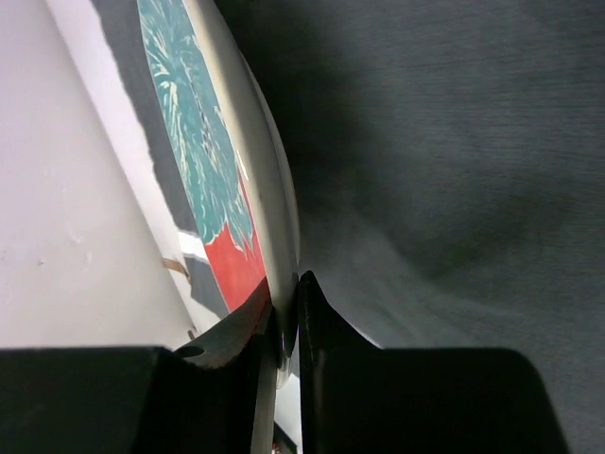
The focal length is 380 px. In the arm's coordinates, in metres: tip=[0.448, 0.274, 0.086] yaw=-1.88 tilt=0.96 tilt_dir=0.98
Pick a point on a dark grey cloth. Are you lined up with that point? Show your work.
Dark grey cloth: pixel (440, 122)
Spot straight below the gripper: (366, 239)
Error right in the picture ≈ 0.026 m
Error up in the picture ≈ 0.062 m
Picture right, in the arm's axes = (cos(yaw), sin(yaw)) = (cos(-1.88), sin(-1.88)) = (-0.304, -0.953)
Picture up, in the arm's axes = (-sin(yaw), cos(yaw)) = (0.953, -0.304)
Move = error right × picture right + error up × picture up = 0.026 × (-0.304, -0.953) + 0.062 × (0.953, -0.304) = (0.051, -0.044) m
Target = tip + move = (0.448, 0.274) + (0.051, -0.044) = (0.499, 0.230) m
Distance to move = √(0.051² + (-0.044)²) = 0.067 m
Lined up (within 0.02 m)? 0.067 ≥ 0.02, so no
